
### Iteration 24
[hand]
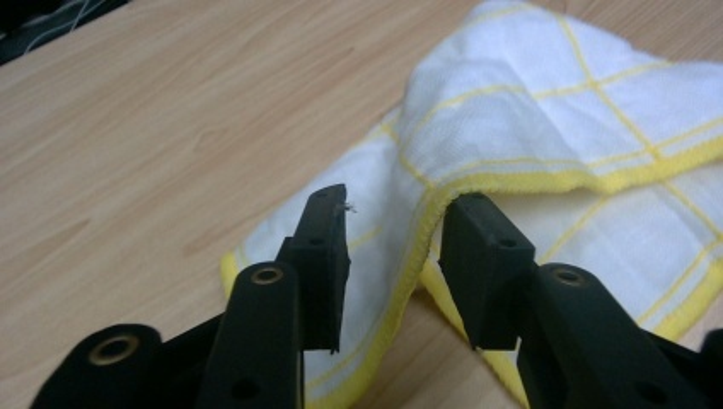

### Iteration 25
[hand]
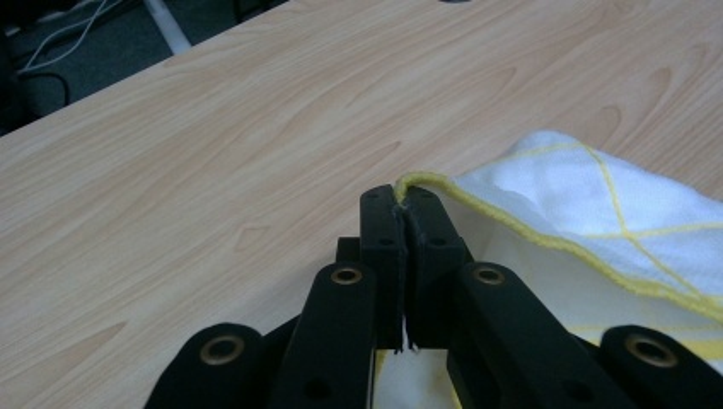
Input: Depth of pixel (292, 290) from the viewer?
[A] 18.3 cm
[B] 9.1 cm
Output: [A]
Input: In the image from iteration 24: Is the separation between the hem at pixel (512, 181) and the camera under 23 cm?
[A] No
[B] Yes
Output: [B]
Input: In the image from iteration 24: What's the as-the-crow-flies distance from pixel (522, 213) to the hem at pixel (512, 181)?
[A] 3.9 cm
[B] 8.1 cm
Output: [A]
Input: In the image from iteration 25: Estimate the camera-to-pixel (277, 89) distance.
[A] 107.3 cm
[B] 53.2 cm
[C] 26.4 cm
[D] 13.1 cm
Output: [C]
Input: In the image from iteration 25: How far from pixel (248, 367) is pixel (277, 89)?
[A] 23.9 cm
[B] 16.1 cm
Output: [A]
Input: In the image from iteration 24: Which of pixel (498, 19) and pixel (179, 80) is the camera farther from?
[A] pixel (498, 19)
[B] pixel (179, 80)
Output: [B]
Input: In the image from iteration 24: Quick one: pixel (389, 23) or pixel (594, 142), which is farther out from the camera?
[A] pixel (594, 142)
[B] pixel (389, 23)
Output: [B]
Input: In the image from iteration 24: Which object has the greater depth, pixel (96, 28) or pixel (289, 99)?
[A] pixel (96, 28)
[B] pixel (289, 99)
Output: [A]
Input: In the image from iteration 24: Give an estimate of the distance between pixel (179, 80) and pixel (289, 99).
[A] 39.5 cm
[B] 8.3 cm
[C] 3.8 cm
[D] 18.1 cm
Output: [B]
